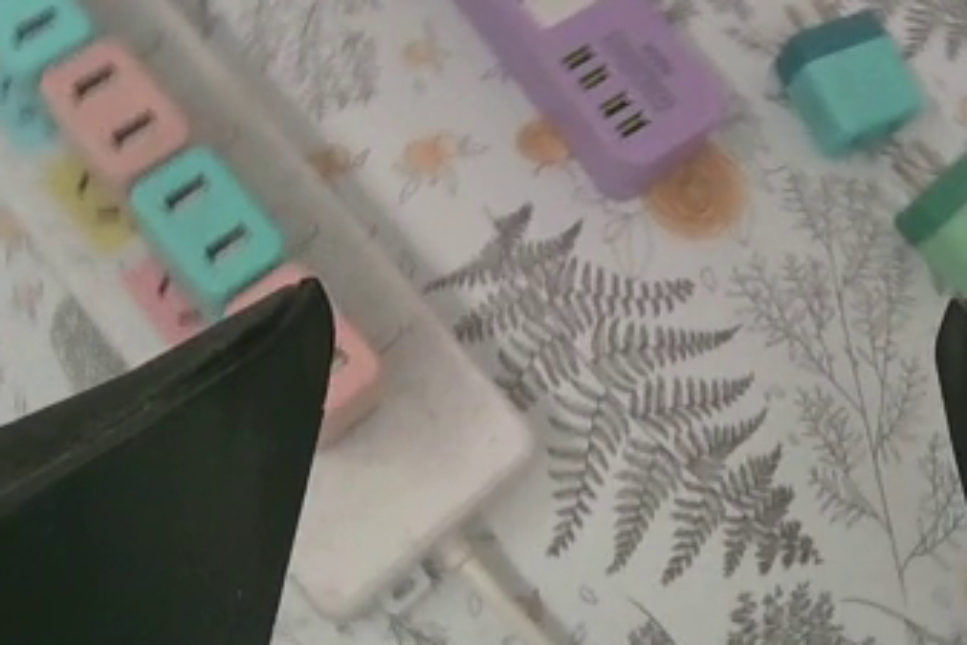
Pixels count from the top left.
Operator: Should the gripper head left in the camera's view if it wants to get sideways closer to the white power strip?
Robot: yes
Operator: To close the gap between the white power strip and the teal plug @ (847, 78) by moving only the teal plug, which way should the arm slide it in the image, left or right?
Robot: left
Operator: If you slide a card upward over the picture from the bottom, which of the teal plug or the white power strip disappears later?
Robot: the teal plug
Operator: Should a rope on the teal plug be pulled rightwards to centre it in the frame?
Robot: no
